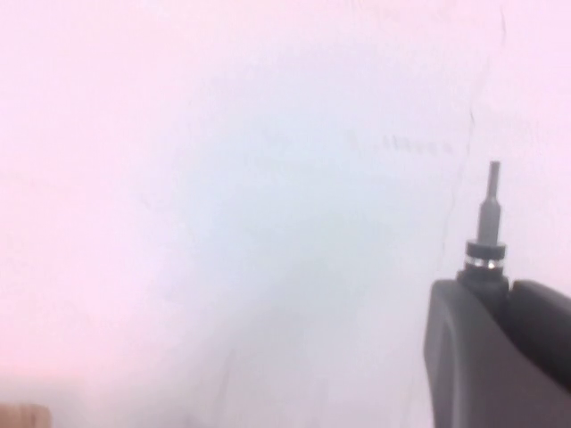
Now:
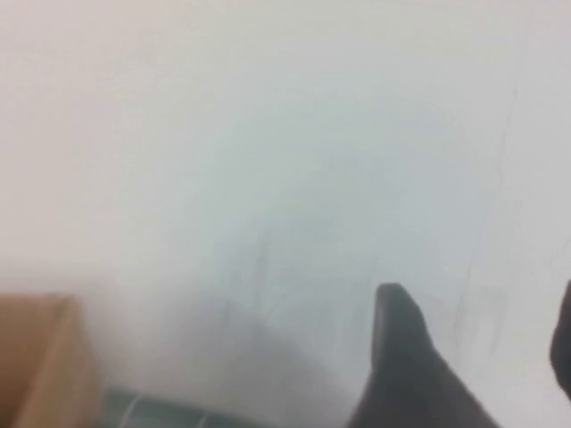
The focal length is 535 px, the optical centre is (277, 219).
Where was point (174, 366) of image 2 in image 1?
out of view
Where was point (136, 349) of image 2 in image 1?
out of view
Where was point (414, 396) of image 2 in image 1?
on the gripper
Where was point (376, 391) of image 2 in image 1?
on the gripper
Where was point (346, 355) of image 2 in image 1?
out of view
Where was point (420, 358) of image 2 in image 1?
on the gripper
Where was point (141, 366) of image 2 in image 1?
out of view
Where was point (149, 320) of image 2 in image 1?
out of view
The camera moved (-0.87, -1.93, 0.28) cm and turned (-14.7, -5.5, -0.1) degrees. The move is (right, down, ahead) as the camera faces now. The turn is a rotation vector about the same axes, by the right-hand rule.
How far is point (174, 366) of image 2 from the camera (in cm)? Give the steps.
Same point in image 1: out of view, so can't triangulate
Depth by eye ≈ 42.2 cm
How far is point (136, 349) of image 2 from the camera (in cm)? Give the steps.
Same point in image 1: out of view, so can't triangulate
Depth by eye ≈ 42.3 cm
